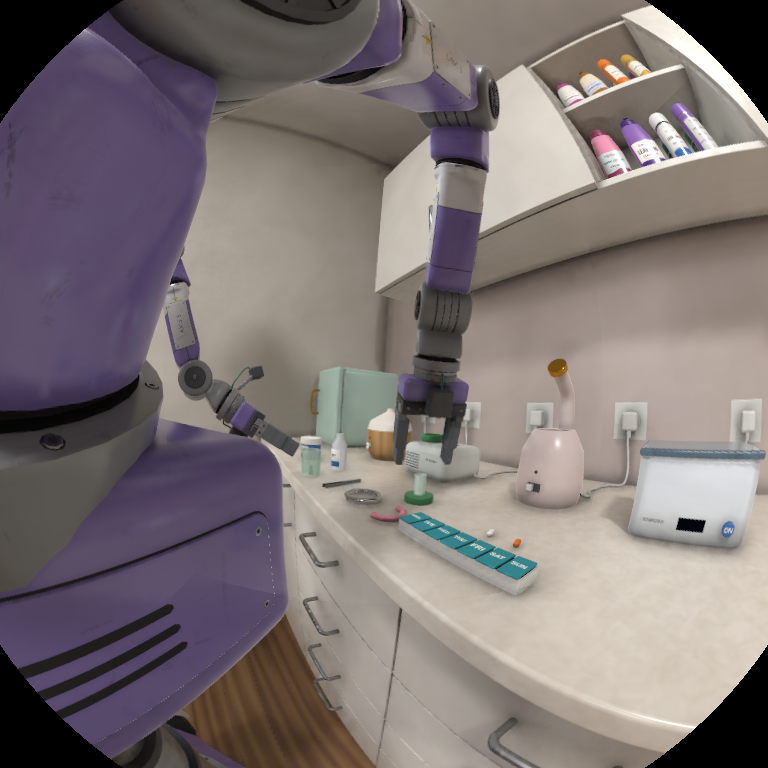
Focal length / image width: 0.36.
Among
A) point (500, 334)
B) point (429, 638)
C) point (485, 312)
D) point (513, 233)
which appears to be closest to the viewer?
point (429, 638)

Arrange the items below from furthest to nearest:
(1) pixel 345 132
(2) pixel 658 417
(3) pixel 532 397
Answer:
(1) pixel 345 132 → (3) pixel 532 397 → (2) pixel 658 417

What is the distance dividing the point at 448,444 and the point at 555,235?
0.536 metres

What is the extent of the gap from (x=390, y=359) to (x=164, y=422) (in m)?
1.219

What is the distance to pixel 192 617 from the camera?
4.7 cm

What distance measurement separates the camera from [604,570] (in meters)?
0.169

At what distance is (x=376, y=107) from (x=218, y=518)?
5.651ft

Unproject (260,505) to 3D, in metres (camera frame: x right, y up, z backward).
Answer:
(-0.046, -0.045, -0.090)

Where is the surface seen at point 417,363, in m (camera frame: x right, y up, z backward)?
(0.045, 0.028, -0.376)

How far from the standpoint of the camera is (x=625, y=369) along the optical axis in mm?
458

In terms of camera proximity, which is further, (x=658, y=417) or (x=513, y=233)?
(x=513, y=233)

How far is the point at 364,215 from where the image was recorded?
1.320 m

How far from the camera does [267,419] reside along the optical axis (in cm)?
105.5

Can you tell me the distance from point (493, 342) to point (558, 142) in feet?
1.962

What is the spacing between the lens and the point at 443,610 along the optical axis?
0.161 m

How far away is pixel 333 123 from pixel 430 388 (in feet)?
5.384

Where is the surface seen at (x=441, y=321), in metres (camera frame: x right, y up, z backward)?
(0.075, 0.082, -0.354)

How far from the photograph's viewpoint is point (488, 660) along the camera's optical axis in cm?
10.9

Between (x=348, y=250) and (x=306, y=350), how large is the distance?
0.551 metres

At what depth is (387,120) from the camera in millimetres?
1041

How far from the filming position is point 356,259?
128.9cm

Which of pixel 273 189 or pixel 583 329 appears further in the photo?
pixel 273 189

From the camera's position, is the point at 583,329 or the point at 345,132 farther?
the point at 345,132
